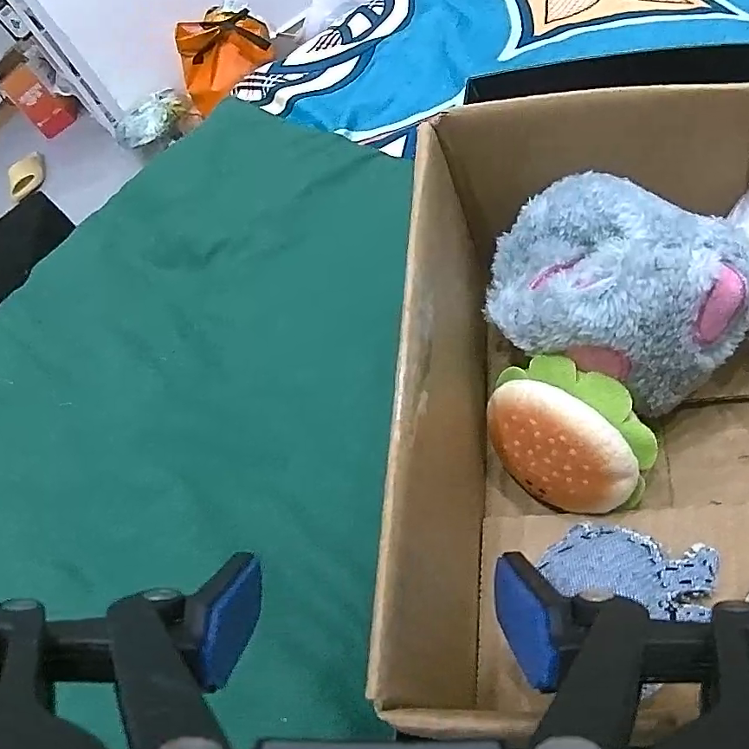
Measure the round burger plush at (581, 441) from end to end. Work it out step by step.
Real size ≈ 6.0 cm
Endpoints: (489, 401), (646, 470)
Size in pixels = √((646 - 489)² + (470 - 401)²) = 171 px
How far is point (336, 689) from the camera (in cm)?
24.3
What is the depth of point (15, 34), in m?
1.264
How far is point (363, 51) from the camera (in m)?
0.455
